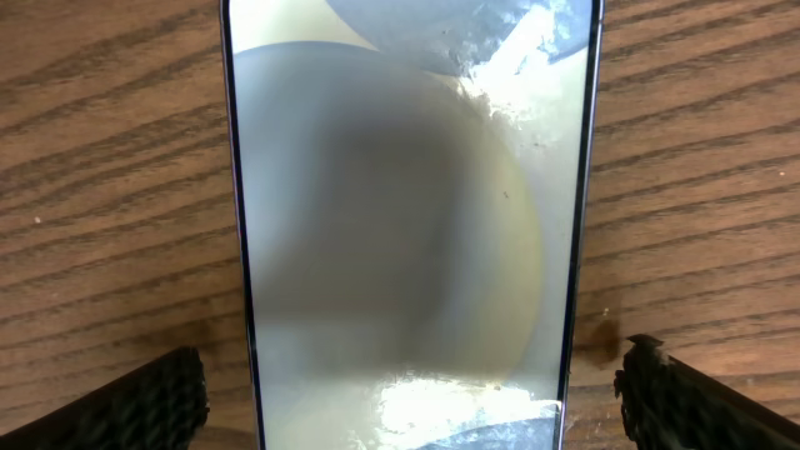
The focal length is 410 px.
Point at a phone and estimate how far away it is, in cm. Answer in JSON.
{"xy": [413, 101], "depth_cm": 8.4}
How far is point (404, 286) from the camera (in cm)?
9.3
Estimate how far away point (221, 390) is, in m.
0.075
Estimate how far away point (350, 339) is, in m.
0.096
